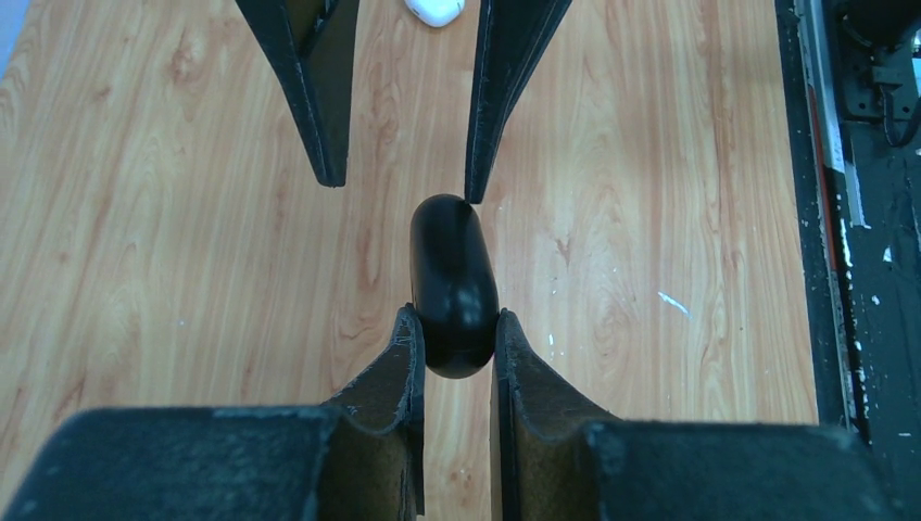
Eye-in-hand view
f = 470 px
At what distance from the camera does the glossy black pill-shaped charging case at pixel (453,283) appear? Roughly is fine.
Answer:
0.13 m
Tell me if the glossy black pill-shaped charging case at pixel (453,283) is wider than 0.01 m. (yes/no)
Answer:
yes
